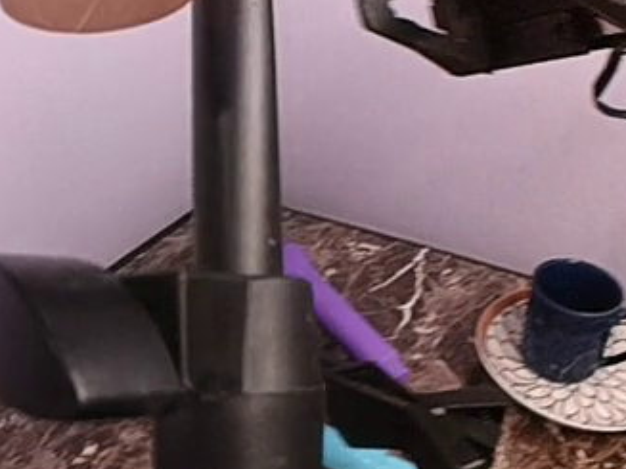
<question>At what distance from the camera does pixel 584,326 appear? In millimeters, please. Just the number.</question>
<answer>534</answer>
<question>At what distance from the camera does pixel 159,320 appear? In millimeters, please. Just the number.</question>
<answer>70</answer>
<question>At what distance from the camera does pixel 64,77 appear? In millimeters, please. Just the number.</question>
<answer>648</answer>
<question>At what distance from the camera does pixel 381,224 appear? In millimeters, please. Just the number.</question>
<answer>911</answer>
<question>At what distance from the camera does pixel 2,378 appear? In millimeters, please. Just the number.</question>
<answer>61</answer>
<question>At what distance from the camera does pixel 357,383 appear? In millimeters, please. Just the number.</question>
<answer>263</answer>
